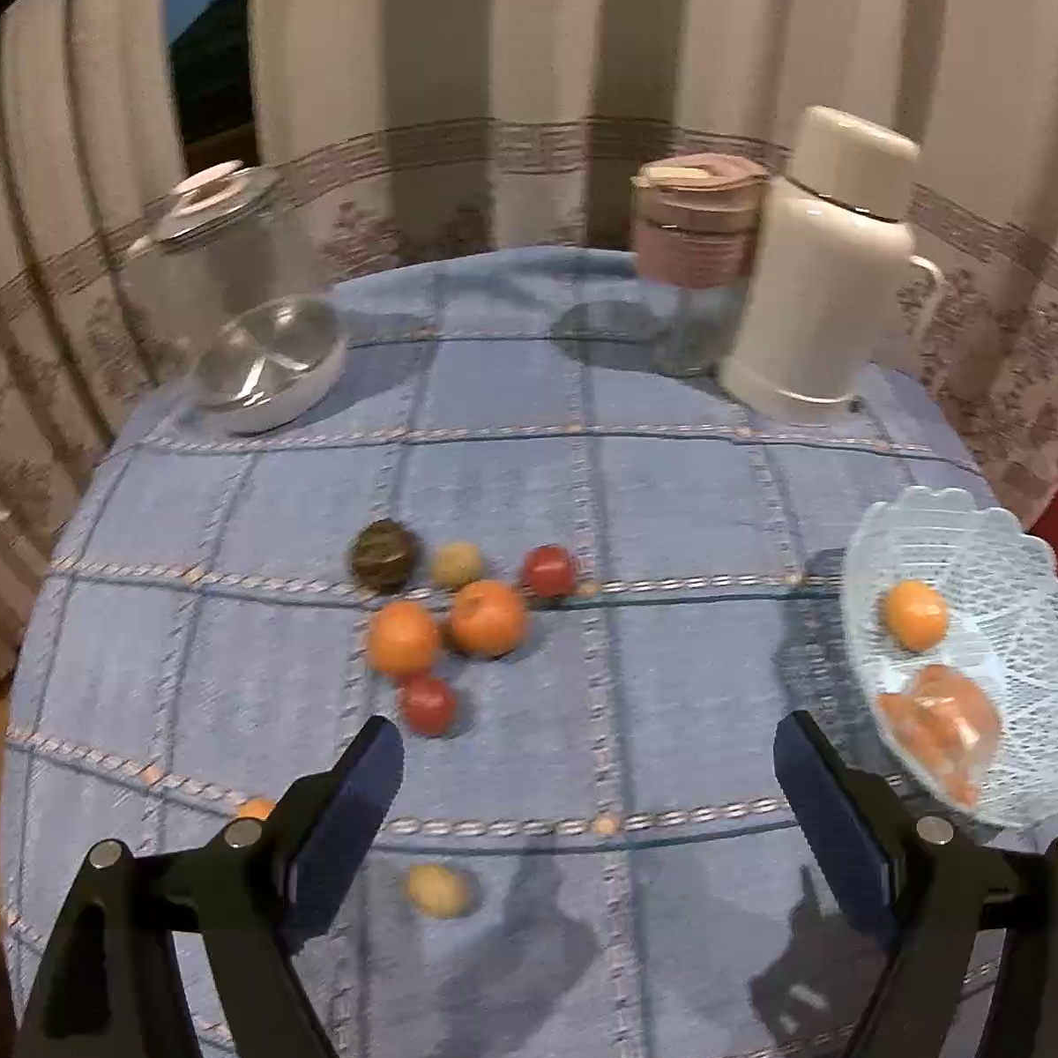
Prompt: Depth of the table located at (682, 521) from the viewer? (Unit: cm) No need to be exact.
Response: 33 cm.

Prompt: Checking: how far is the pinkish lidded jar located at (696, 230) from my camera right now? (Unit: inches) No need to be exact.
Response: 12 in.

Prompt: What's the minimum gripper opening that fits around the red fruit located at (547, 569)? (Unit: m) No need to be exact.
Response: 0.03 m.

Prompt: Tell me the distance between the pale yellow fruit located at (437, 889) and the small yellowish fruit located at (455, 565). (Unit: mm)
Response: 166 mm.

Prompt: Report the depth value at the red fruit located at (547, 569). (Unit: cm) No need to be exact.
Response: 29 cm.

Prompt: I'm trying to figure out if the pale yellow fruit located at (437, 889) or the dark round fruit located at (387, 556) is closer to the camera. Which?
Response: The pale yellow fruit.

